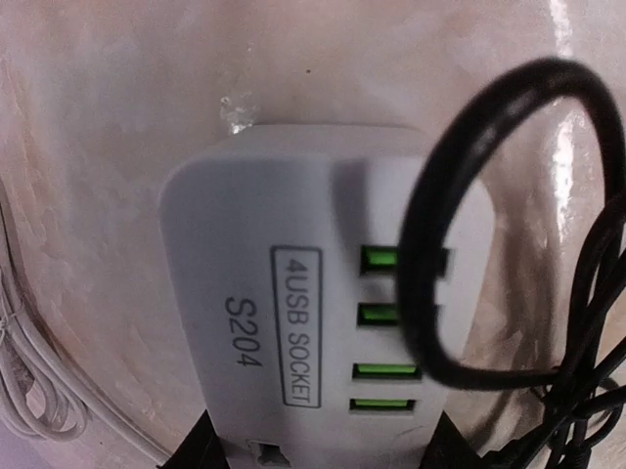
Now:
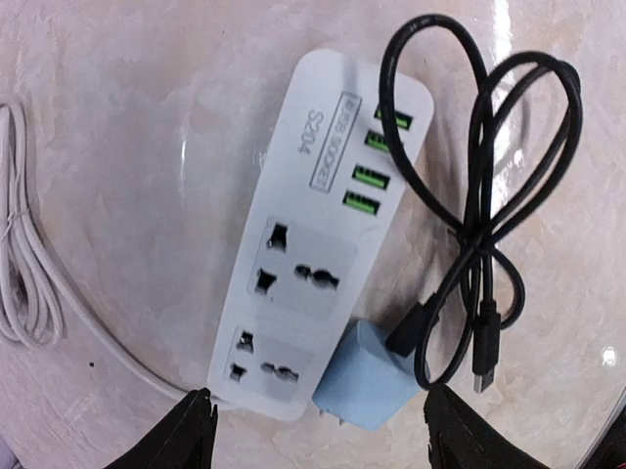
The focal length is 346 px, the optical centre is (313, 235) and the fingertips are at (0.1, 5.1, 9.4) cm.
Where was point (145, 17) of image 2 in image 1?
[142, 42]
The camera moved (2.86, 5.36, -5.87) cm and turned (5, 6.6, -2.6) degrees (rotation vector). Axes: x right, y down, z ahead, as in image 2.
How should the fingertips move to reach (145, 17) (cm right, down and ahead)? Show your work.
Same point in image 1: (142, 42)
Lens distortion: too large to triangulate
Estimated depth ≈ 13.1 cm
Right of the camera ≈ -8.2 cm
Down from the camera ≈ -10.6 cm
Offset = (right, down, depth) - fingertips = (-8.2, -10.6, 13.1) - (0.1, 5.1, 9.4) = (-8.3, -15.7, 3.7) cm
Would the fingertips close on that exact spot? no
